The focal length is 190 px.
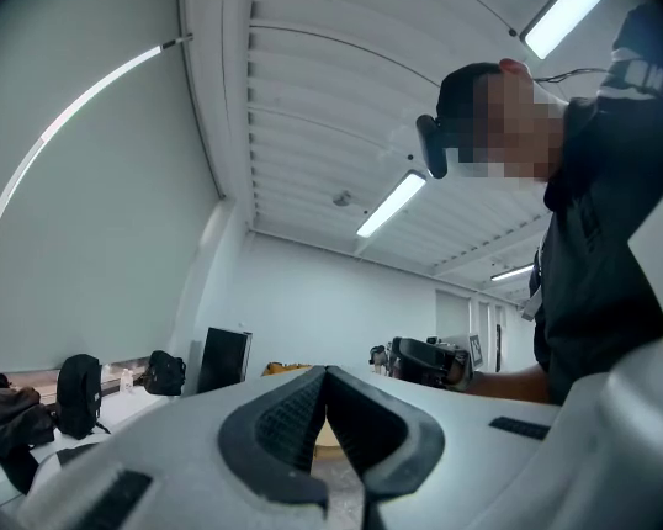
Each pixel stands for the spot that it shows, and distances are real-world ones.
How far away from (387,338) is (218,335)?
2580mm

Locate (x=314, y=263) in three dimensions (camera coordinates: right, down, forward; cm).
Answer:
(-26.7, -3.1, 297.3)

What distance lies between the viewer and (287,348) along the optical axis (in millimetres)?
2488

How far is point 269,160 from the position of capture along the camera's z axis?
1719 millimetres

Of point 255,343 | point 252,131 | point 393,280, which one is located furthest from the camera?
point 393,280

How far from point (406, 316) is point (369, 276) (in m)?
1.01

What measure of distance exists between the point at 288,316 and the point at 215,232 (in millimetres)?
1526

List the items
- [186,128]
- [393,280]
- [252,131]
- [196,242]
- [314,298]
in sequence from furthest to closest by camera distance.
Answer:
[393,280] > [314,298] > [196,242] > [252,131] > [186,128]

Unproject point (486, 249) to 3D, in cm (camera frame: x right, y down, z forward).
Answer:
(257.3, -28.7, 262.4)

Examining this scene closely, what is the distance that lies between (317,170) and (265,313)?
2.00 meters

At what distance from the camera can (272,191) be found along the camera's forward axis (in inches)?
86.72

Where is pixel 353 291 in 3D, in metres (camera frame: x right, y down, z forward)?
(0.356, 0.434, 3.025)

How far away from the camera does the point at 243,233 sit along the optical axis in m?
2.75

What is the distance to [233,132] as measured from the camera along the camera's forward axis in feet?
4.42

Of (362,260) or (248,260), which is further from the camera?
(362,260)

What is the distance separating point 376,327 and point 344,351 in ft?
2.25

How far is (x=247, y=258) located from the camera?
2679 millimetres

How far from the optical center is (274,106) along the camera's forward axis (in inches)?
45.24

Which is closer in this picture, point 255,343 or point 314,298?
point 255,343

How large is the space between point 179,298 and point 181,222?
76.0 centimetres

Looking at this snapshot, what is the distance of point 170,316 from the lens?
1407mm

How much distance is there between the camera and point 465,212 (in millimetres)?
2134
